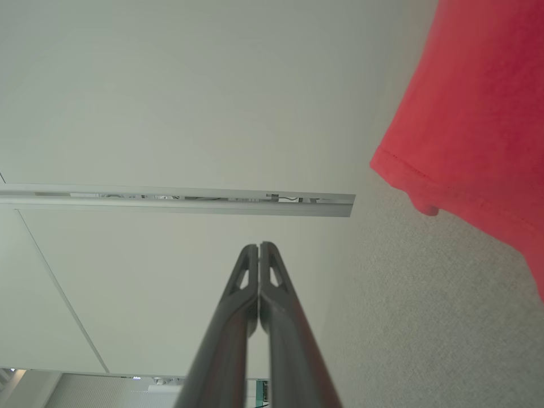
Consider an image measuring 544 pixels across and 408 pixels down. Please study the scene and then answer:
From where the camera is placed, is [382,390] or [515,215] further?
[382,390]

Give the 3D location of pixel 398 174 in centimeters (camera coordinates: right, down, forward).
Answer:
(8.4, -1.9, 19.1)

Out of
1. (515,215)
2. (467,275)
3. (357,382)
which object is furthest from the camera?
(357,382)

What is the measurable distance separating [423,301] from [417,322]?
2.1 cm

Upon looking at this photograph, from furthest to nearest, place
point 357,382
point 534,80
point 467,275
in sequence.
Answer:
point 357,382
point 467,275
point 534,80

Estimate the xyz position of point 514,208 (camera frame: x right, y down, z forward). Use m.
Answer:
(0.111, 0.002, 0.131)

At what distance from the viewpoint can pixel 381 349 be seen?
30.0cm

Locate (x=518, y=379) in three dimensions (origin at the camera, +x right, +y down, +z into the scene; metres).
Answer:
(0.140, 0.100, 0.151)

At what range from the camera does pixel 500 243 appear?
0.17 m

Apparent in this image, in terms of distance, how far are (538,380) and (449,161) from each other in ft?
0.41

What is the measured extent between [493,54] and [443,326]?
18.4 cm

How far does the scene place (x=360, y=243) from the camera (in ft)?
1.28

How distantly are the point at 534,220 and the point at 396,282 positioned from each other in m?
0.18

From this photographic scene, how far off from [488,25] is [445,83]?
2.9 centimetres

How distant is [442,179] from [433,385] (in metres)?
0.17

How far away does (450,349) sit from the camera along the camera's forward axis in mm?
202

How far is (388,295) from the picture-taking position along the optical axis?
11.58 inches

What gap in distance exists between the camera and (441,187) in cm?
16.4

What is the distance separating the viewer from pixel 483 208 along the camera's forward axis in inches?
5.75

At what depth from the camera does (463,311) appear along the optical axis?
196 mm

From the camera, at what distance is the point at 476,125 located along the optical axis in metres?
0.14

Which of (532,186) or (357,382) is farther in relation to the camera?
(357,382)

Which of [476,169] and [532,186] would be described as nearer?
[532,186]
